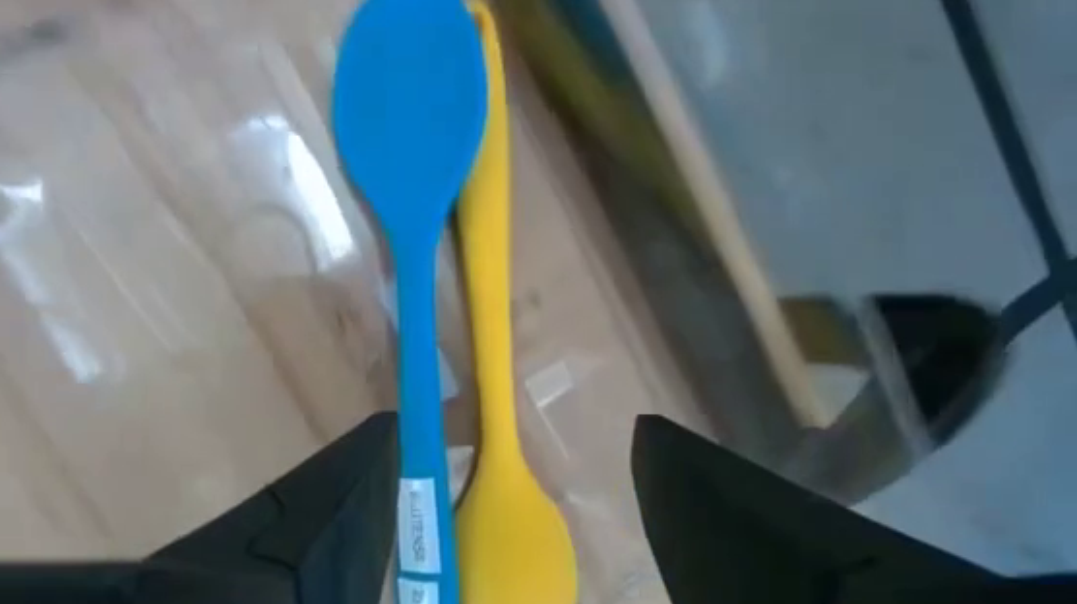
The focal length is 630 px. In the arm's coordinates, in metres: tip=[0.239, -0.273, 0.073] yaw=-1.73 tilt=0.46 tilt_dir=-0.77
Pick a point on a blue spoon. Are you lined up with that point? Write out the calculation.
Blue spoon: pixel (409, 349)
Going straight down, the gripper lands at: (434, 404)
Gap right in the picture: about -0.006 m
Gap up in the picture: about 0.015 m
Picture right, in the arm's axes = (cos(yaw), sin(yaw)) = (cos(-1.73), sin(-1.73)) = (-0.159, -0.987)
Picture up, in the arm's axes = (-sin(yaw), cos(yaw)) = (0.987, -0.159)
Move = gap right * picture right + gap up * picture up = -0.006 * (-0.159, -0.987) + 0.015 * (0.987, -0.159) = (0.016, 0.004) m
Goal = tip + move = (0.239, -0.273) + (0.016, 0.004) = (0.255, -0.269) m
Distance to move = sqrt(0.016^2 + 0.004^2) = 0.016 m
Lined up (within 0.02 m)? 0.016 < 0.02, so yes
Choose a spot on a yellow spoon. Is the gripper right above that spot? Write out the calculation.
Yellow spoon: pixel (496, 465)
Going straight down, the gripper lands at: (434, 404)
Gap right in the picture: about 0.020 m
Gap up in the picture: about -0.019 m
Picture right, in the arm's axes = (cos(yaw), sin(yaw)) = (cos(-1.73), sin(-1.73)) = (-0.159, -0.987)
Picture up, in the arm's axes = (-sin(yaw), cos(yaw)) = (0.987, -0.159)
Move = gap right * picture right + gap up * picture up = 0.020 * (-0.159, -0.987) + (-0.019) * (0.987, -0.159) = (-0.022, -0.017) m
Goal = tip + move = (0.239, -0.273) + (-0.022, -0.017) = (0.217, -0.290) m
Distance to move = sqrt((-0.022)^2 + (-0.017)^2) = 0.028 m
Lined up (within 0.02 m)? 0.028 >= 0.02, so no
